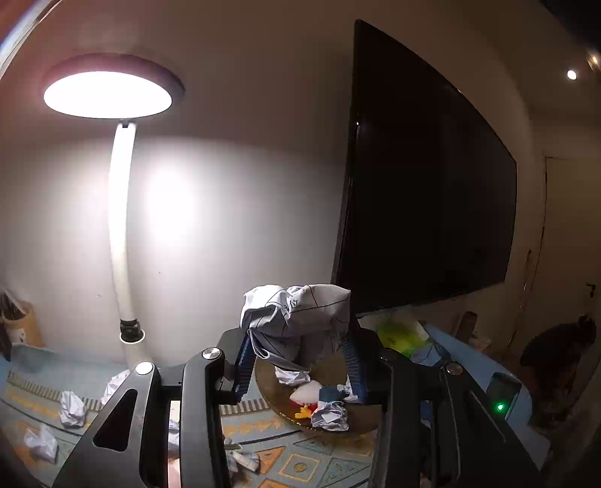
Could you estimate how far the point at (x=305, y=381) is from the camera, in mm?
The point at (x=305, y=381) sits about 403 mm away.
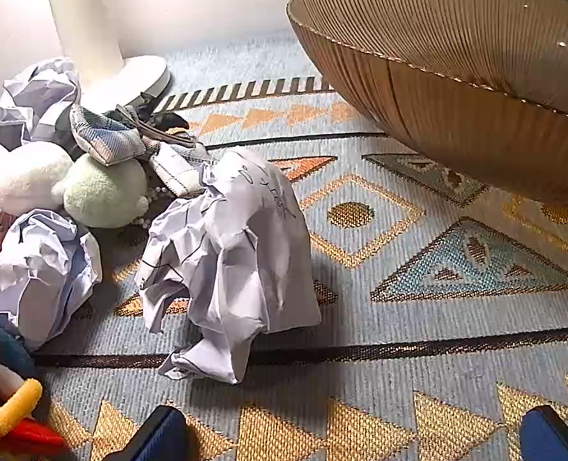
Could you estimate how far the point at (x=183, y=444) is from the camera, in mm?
The point at (x=183, y=444) sits about 102 mm away.
